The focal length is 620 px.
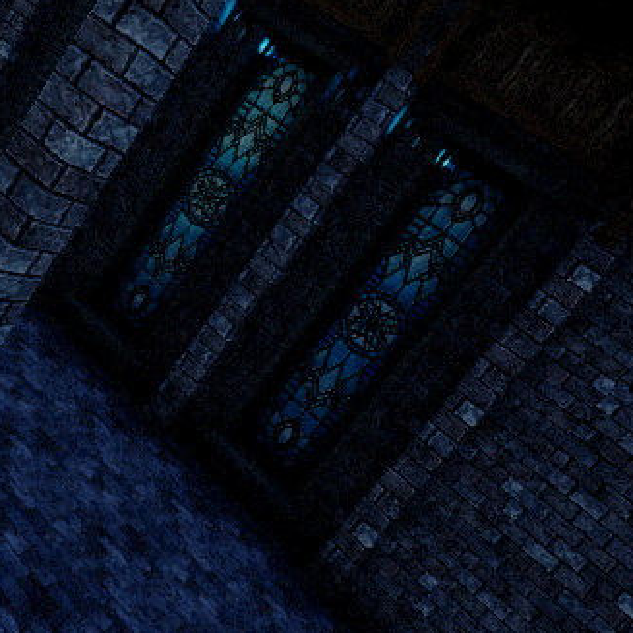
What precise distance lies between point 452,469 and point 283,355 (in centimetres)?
247

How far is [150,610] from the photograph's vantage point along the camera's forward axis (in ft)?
18.5

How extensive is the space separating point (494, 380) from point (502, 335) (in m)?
0.52

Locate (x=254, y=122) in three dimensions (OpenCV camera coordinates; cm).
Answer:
(-93, -281, 880)

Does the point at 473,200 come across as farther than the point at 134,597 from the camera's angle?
Yes

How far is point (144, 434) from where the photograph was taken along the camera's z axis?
27.2 ft

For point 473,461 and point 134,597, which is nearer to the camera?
point 134,597

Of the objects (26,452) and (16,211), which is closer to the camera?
(16,211)

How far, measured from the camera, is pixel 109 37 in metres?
3.46

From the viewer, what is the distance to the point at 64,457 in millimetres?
6625

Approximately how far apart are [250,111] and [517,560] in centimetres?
665

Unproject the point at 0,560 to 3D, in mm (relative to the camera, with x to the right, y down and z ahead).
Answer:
(-2623, 2017, 4896)

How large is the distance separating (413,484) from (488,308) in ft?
7.47

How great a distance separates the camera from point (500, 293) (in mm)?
7741

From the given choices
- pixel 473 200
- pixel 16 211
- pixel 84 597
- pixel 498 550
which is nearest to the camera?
pixel 16 211

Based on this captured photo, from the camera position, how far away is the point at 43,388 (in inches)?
295

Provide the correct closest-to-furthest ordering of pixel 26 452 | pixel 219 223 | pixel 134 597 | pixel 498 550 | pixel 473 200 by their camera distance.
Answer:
pixel 134 597 < pixel 26 452 < pixel 498 550 < pixel 473 200 < pixel 219 223

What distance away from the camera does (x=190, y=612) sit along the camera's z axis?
19.8 ft

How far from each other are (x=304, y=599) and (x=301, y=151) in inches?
223

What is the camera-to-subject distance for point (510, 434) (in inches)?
295

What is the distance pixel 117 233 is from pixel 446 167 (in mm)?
4796

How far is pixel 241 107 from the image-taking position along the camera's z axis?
8.85m

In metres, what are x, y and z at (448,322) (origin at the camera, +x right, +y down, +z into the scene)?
(1.54, 0.05, 7.87)
